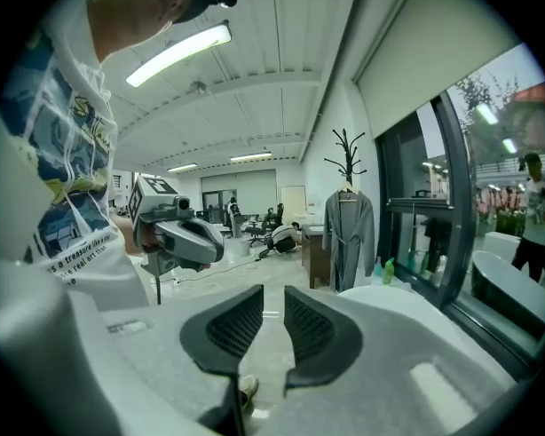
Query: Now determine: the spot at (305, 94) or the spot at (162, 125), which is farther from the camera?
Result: spot at (162, 125)
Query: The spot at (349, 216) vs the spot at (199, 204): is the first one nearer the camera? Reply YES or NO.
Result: YES.
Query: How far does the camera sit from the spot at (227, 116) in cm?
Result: 219
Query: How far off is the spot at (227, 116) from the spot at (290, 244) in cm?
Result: 292
